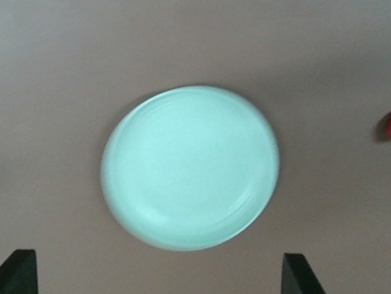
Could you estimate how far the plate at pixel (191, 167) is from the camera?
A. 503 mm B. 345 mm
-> A. 503 mm
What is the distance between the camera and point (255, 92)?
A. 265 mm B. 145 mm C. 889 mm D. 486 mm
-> D. 486 mm
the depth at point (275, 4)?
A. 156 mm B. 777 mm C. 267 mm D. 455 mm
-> D. 455 mm
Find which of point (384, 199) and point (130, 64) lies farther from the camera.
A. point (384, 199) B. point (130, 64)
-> A. point (384, 199)
